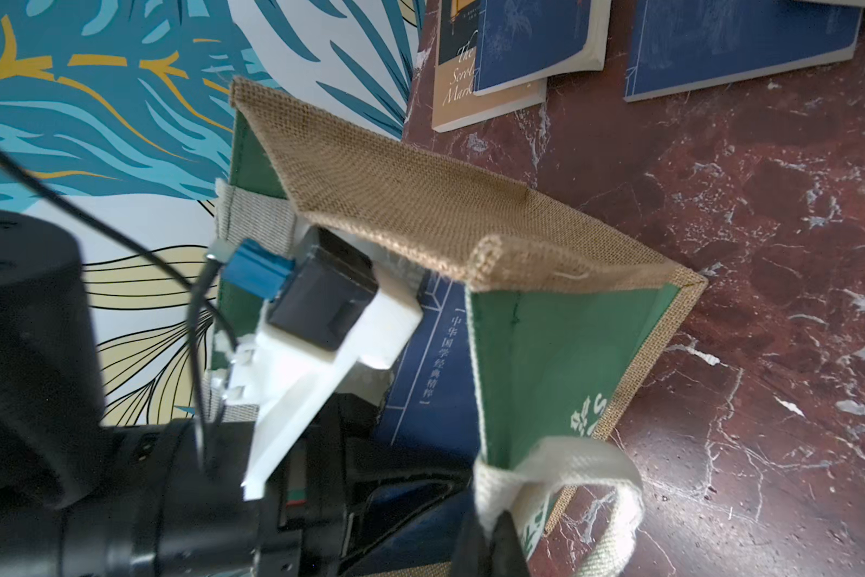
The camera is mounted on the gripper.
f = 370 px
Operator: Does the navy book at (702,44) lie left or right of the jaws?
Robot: right
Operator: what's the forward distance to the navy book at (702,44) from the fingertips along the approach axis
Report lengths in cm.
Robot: approx. 23.9 centimeters
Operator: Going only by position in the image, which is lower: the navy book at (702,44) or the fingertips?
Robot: the fingertips
